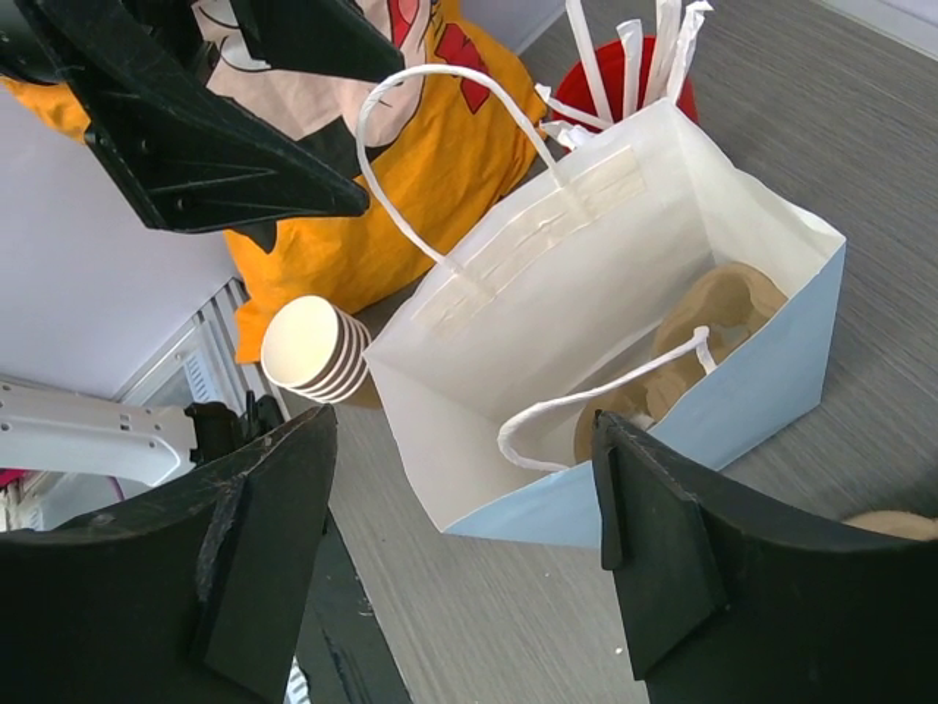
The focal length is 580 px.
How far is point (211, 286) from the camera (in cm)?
82.7
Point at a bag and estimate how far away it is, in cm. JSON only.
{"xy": [559, 286], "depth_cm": 37.7}
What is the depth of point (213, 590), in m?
0.079
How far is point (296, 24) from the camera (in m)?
0.258
